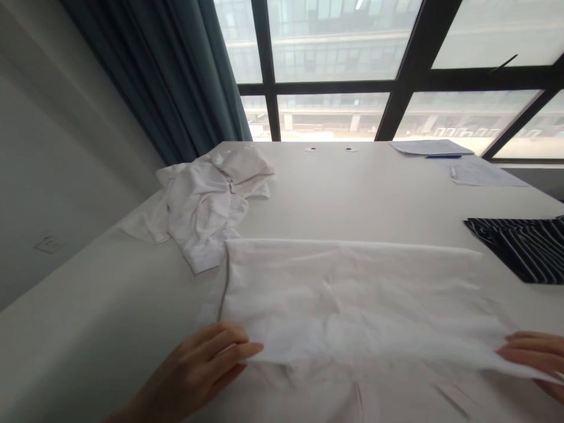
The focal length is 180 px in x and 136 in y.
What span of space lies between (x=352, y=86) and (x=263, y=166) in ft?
3.512

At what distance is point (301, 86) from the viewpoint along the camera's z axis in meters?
1.143

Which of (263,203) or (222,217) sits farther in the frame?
(263,203)

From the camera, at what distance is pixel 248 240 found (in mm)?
415

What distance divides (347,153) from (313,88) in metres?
0.744

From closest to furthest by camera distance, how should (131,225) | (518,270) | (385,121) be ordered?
1. (518,270)
2. (131,225)
3. (385,121)

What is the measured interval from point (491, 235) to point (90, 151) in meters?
1.955

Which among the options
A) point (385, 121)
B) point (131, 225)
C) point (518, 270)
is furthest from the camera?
point (385, 121)

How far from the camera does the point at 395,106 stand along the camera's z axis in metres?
1.078

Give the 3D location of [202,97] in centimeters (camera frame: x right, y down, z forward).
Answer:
(-45.4, -86.3, 108.1)

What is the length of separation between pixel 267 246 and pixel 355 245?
0.187 metres

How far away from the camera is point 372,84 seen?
1.058m

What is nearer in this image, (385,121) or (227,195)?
(227,195)

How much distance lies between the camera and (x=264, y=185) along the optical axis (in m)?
0.616

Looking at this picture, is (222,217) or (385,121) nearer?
(222,217)

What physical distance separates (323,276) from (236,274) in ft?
0.523

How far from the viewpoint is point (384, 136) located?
4.077ft

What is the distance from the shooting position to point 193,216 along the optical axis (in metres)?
0.469

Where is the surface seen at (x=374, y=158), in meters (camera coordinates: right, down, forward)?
(0.402, -0.306, 0.770)

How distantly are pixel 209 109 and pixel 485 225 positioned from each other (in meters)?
1.445

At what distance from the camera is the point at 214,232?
0.448 metres

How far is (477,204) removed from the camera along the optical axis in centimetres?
46.6

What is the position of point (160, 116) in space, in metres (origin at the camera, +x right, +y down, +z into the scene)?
(-0.729, -0.760, 1.161)
